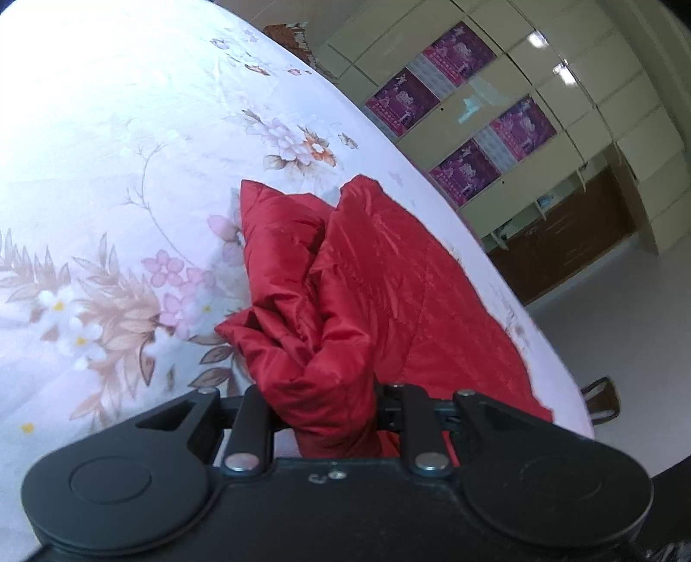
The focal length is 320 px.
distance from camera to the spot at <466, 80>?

1.79 meters

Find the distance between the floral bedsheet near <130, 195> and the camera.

0.15 meters

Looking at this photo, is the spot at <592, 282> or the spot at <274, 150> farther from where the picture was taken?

the spot at <592, 282>

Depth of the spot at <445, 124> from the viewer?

2.03 meters

